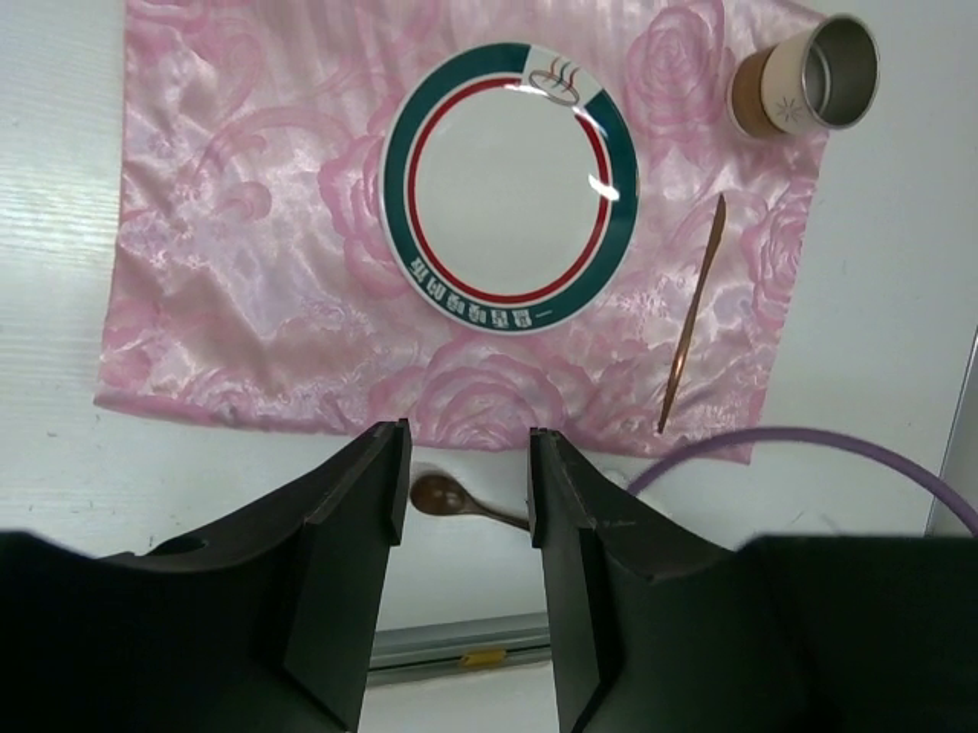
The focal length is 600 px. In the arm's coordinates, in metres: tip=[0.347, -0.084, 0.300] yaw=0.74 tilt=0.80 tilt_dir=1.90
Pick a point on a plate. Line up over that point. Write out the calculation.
Plate: pixel (511, 168)
Where the gripper would land: (322, 332)
Offset right in the image: about 0.136 m
Offset up in the image: about 0.115 m
Image right, in the arm's axes = (cos(yaw), sin(yaw)) = (cos(0.74), sin(0.74)) = (0.738, 0.674)
Image up, in the arm's axes = (-sin(yaw), cos(yaw)) = (-0.674, 0.738)
Move = offset right * image right + offset up * image up = 0.136 * (0.738, 0.674) + 0.115 * (-0.674, 0.738) = (0.023, 0.177) m
Goal = tip + move = (0.347, -0.084) + (0.023, 0.177) = (0.370, 0.093) m
Length of the move = sqrt(0.023^2 + 0.177^2) = 0.178 m
Lined up before moving (within 0.02 m)? 0.178 >= 0.02, so no
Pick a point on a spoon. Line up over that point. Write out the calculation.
Spoon: pixel (439, 495)
Where the gripper would land: (322, 332)
Offset right in the image: about 0.082 m
Offset up in the image: about -0.127 m
Image right, in the arm's axes = (cos(yaw), sin(yaw)) = (cos(0.74), sin(0.74)) = (0.738, 0.674)
Image up, in the arm's axes = (-sin(yaw), cos(yaw)) = (-0.674, 0.738)
Move = offset right * image right + offset up * image up = 0.082 * (0.738, 0.674) + (-0.127) * (-0.674, 0.738) = (0.146, -0.038) m
Goal = tip + move = (0.347, -0.084) + (0.146, -0.038) = (0.493, -0.122) m
Length of the move = sqrt(0.146^2 + (-0.038)^2) = 0.151 m
Lined up before moving (within 0.02 m)? 0.151 >= 0.02, so no
